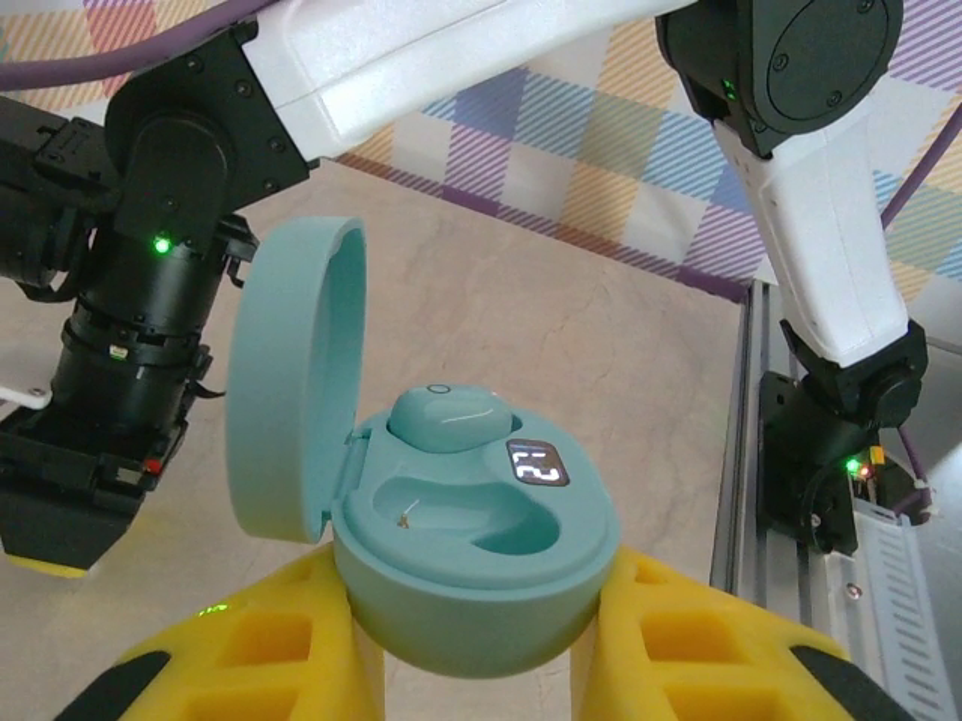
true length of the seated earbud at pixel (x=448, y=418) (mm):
20
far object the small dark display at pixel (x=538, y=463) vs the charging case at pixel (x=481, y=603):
small dark display
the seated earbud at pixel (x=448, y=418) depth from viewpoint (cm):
9.5
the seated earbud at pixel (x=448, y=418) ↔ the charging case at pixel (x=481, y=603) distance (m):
0.036
